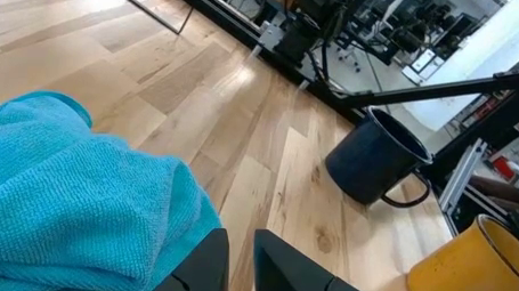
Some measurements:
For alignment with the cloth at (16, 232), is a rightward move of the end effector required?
No
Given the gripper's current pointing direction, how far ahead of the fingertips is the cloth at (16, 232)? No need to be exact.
Roughly 2 in
